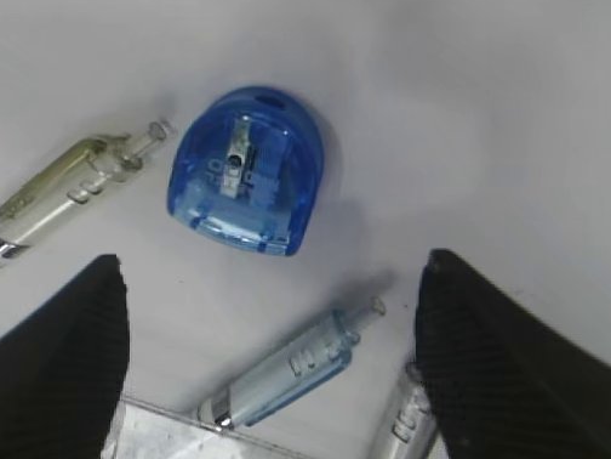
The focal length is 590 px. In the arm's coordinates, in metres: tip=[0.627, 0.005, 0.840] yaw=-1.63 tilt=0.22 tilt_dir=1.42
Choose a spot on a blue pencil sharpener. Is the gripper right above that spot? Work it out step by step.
Blue pencil sharpener: pixel (245, 173)
Spot straight below the gripper: (290, 203)
Error right in the picture ≈ -0.011 m
Error up in the picture ≈ 0.006 m
Picture right, in the arm's axes = (cos(yaw), sin(yaw)) = (cos(-1.63), sin(-1.63)) = (-0.059, -0.998)
Picture up, in the arm's axes = (-sin(yaw), cos(yaw)) = (0.998, -0.059)
Move = error right * picture right + error up * picture up = -0.011 * (-0.059, -0.998) + 0.006 * (0.998, -0.059) = (0.007, 0.011) m
Goal = tip + move = (0.627, 0.005) + (0.007, 0.011) = (0.634, 0.016) m
Length of the move = sqrt(0.007^2 + 0.011^2) = 0.013 m
Lined up (within 0.02 m)? 0.013 < 0.02, so yes
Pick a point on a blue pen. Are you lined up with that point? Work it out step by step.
Blue pen: pixel (289, 367)
Spot straight below the gripper: (290, 203)
Error right in the picture ≈ 0.000 m
Error up in the picture ≈ -0.053 m
Picture right, in the arm's axes = (cos(yaw), sin(yaw)) = (cos(-1.63), sin(-1.63)) = (-0.059, -0.998)
Picture up, in the arm's axes = (-sin(yaw), cos(yaw)) = (0.998, -0.059)
Move = error right * picture right + error up * picture up = 0.000 * (-0.059, -0.998) + (-0.053) * (0.998, -0.059) = (-0.053, 0.003) m
Goal = tip + move = (0.627, 0.005) + (-0.053, 0.003) = (0.574, 0.008) m
Length of the move = sqrt((-0.053)^2 + 0.003^2) = 0.053 m
Lined up (within 0.02 m)? 0.053 >= 0.02, so no
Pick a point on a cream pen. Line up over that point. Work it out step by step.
Cream pen: pixel (30, 228)
Spot straight below the gripper: (290, 203)
Error right in the picture ≈ -0.074 m
Error up in the picture ≈ -0.017 m
Picture right, in the arm's axes = (cos(yaw), sin(yaw)) = (cos(-1.63), sin(-1.63)) = (-0.059, -0.998)
Picture up, in the arm's axes = (-sin(yaw), cos(yaw)) = (0.998, -0.059)
Move = error right * picture right + error up * picture up = -0.074 * (-0.059, -0.998) + (-0.017) * (0.998, -0.059) = (-0.013, 0.075) m
Goal = tip + move = (0.627, 0.005) + (-0.013, 0.075) = (0.614, 0.080) m
Length of the move = sqrt((-0.013)^2 + 0.075^2) = 0.076 m
Lined up before the move (within 0.02 m)? 0.076 >= 0.02, so no
